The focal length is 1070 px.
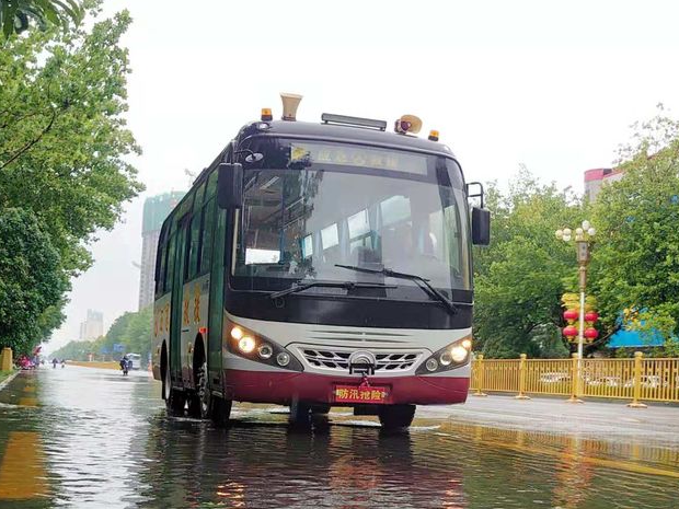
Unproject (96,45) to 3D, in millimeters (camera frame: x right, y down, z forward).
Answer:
(-5352, -4616, 23407)

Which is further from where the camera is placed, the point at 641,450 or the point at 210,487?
the point at 641,450

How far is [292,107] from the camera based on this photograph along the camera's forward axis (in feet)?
43.0

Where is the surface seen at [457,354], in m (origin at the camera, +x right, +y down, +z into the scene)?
(1.34, 1.13, 12.15)

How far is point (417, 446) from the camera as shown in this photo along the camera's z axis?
11423 mm

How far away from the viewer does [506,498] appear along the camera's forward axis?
7172 mm

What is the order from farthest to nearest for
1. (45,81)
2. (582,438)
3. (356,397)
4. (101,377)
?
(101,377) > (45,81) > (582,438) > (356,397)

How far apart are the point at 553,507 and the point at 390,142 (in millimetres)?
6560

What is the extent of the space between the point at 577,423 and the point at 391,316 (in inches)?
291

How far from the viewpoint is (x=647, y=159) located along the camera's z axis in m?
44.7

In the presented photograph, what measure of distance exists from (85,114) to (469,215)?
1000cm

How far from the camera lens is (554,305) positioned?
56.1 meters

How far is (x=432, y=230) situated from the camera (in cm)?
1222

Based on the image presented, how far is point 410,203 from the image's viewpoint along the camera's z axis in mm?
12331

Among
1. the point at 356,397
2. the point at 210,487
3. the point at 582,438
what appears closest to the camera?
the point at 210,487

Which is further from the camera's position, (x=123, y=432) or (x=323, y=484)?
(x=123, y=432)

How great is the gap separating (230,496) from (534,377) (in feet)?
100

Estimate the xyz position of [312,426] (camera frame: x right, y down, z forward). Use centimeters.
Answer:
(-36, 228, 1410)

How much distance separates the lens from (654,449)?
40.1 ft

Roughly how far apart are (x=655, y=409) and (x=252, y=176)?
55.3 ft

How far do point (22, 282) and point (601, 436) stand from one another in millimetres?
33920

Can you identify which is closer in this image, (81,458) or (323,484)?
(323,484)

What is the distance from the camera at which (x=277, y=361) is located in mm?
11522
